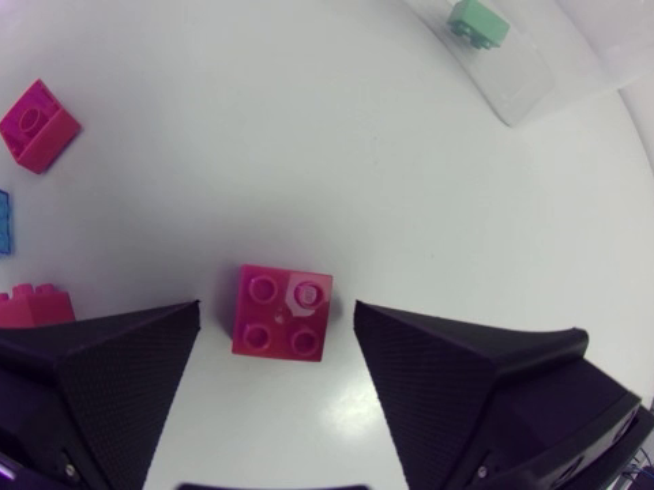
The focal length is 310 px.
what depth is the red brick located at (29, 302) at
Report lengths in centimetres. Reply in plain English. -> The red brick located at (29, 302) sits about 6.9 centimetres away.
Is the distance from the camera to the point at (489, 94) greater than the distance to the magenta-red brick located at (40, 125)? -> yes
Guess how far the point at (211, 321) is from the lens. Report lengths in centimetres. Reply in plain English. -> About 11.3 centimetres.
